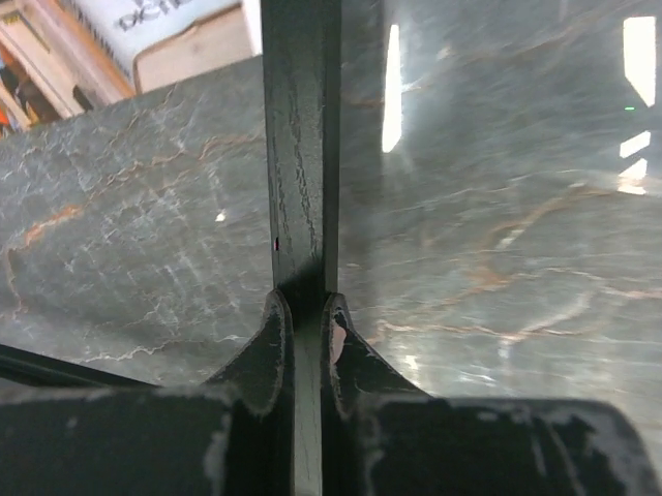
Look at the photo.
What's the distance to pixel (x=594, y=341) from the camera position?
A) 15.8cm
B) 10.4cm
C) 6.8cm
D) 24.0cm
A
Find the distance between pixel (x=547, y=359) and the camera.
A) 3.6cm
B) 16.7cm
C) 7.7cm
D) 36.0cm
B
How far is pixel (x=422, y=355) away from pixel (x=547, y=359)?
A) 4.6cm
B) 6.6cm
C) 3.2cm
A
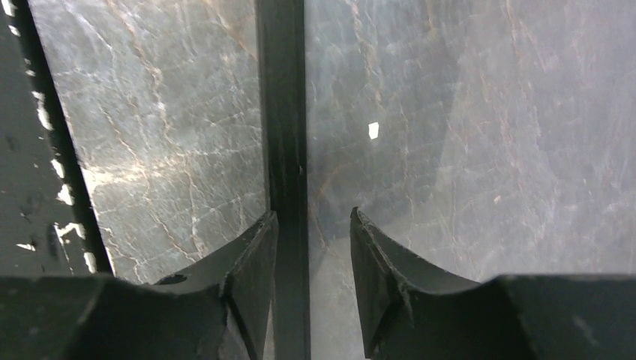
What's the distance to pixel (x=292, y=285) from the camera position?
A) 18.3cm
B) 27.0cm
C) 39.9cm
A
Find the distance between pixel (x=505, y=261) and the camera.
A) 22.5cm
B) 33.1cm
A
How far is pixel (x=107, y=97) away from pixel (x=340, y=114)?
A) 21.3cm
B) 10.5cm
B
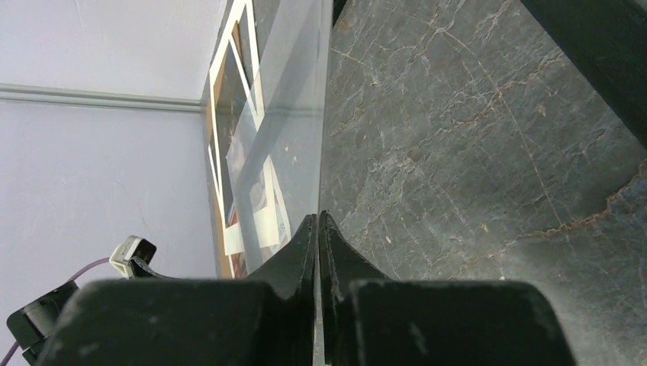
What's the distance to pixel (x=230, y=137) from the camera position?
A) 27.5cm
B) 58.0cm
B
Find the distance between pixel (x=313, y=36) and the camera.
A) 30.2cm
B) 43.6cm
A
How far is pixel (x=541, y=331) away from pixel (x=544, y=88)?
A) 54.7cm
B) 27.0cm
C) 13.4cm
C
